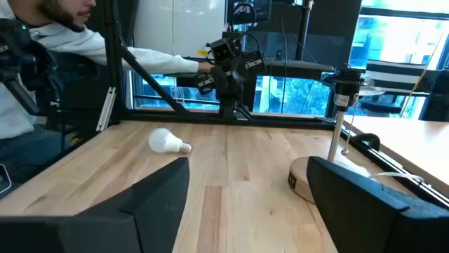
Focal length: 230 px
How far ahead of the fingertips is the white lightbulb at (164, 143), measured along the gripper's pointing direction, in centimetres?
Approx. 37.8 centimetres

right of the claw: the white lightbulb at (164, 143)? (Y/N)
N

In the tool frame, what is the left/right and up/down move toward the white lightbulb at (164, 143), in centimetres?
Left by 15.9 centimetres, down by 16.2 centimetres

